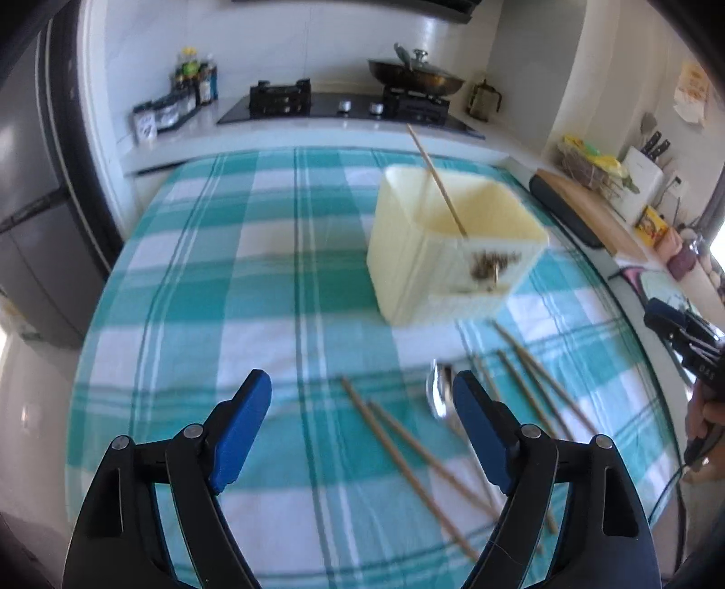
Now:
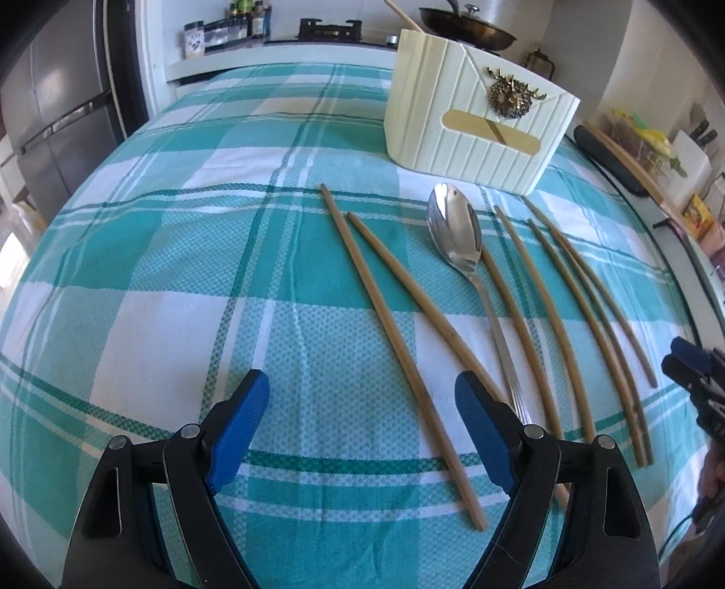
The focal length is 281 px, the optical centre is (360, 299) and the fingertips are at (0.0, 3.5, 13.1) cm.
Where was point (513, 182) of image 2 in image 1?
[485, 314]
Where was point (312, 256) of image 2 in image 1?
[358, 450]
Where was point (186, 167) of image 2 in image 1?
[204, 353]
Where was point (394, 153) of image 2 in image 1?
[387, 314]
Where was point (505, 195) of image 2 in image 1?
[479, 326]
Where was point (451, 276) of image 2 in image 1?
[447, 432]
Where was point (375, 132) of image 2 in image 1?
[362, 278]
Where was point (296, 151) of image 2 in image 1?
[302, 325]
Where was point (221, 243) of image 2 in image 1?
[285, 450]
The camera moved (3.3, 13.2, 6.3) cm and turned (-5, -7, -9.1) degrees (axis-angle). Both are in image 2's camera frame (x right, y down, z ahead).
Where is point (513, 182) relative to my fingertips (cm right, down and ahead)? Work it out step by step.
In image 1: (485, 314)
Lens distortion: too large to triangulate
Depth ~ 22.5 cm
Right of the camera ~ 14.9 cm
Down from the camera ~ -11.4 cm
Offset = (right, down, depth) - fingertips = (14.9, -11.4, 22.5) - (0.0, 3.5, 13.1) = (14.9, -14.9, 9.4) cm
Between the fingers? no
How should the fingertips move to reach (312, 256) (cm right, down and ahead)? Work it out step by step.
In image 1: (358, 450)
Lens distortion: too large to triangulate
Depth ~ 16.1 cm
Right of the camera = (x - centre x) * depth / focal length = (312 - 360) * 16.1 / 281 = -2.8 cm
Down from the camera = (y - centre y) * depth / focal length = (256 - 299) * 16.1 / 281 = -2.5 cm
Offset = (right, down, depth) - fingertips = (-2.8, -2.5, 16.1) - (0.0, 3.5, 13.1) = (-2.8, -6.0, 3.0) cm
Between the fingers? no
